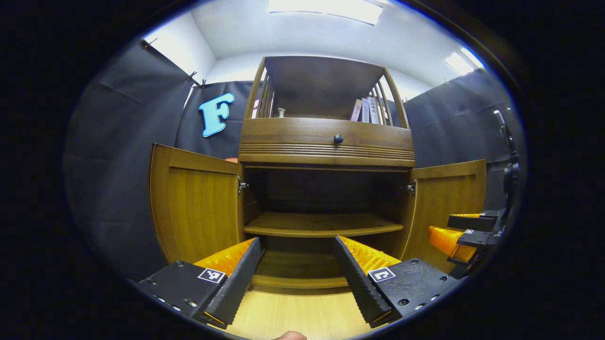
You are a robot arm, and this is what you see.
Please report the distance between the lens and the wooden shoe cabinet near x=326, y=146. (Unit: inches) 15.0
Camera distance of the surface at x=190, y=102? (Unit: inches) 29.3
Determine whether the surface at x=199, y=242 or the surface at x=380, y=127 is closer to the camera. surface at x=199, y=242
Kindly provide the distance between the surface at x=380, y=127 and the surface at x=269, y=233. (Unit: inches) 18.7
How far does the surface at x=174, y=140 lie from the point of view of this shot? (Unit: inches) 25.3
From the camera, how far is the surface at x=310, y=197? (Unit: inches) 30.0
